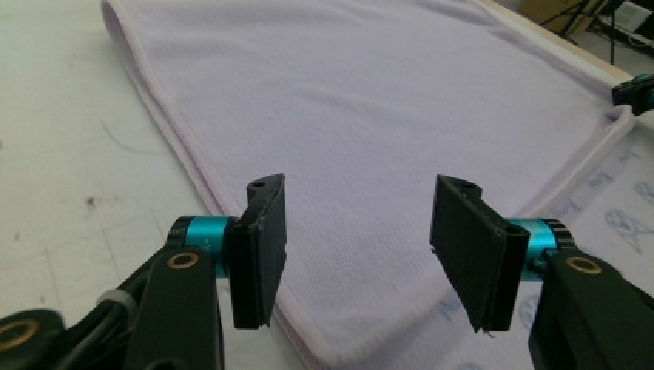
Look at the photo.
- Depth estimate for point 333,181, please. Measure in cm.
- The camera is 18.4 cm from point 333,181.
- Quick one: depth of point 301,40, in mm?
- Estimated at 281 mm.
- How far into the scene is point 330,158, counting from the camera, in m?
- That's 0.195 m.
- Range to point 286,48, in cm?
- Depth: 26.8 cm.
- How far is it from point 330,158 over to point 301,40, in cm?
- My estimate is 13.8 cm.
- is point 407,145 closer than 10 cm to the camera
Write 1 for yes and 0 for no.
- 0
